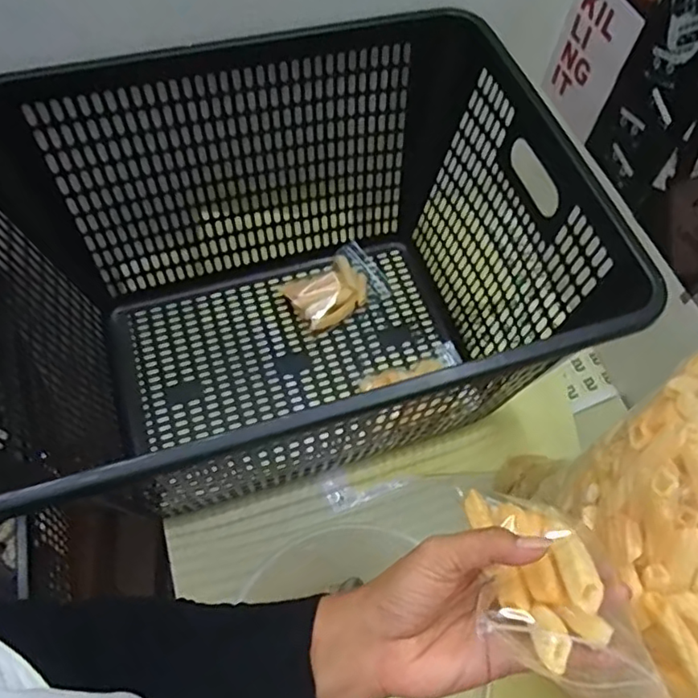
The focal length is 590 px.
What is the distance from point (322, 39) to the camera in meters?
0.649

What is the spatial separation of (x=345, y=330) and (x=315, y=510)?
0.252m

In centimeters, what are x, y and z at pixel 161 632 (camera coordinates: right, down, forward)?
(-11.8, 17.9, 37.0)

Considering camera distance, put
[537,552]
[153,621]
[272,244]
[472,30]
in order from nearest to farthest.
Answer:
1. [537,552]
2. [153,621]
3. [472,30]
4. [272,244]

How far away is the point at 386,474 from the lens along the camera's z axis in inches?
28.75

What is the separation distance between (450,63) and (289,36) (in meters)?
0.183

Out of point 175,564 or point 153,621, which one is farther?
point 175,564

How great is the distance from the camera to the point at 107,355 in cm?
77.6

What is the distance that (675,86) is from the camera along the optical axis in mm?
599

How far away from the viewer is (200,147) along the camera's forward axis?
2.325 ft

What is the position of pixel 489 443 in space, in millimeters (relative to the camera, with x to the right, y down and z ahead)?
(179, 121, 749)

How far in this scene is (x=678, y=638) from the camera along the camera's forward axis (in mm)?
322

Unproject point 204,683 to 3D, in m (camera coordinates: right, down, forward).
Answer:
(-0.085, 0.198, 0.345)

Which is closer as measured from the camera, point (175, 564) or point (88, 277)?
point (175, 564)

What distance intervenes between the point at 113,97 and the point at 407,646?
591 millimetres

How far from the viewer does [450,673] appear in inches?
12.15

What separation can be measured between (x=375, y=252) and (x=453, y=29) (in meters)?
0.331

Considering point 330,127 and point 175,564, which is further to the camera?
point 330,127

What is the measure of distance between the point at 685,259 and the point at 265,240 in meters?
0.525

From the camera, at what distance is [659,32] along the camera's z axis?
0.604 meters

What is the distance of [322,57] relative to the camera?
0.665 metres

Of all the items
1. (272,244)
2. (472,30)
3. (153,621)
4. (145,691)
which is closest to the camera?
(145,691)

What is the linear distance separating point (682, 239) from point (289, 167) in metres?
0.470
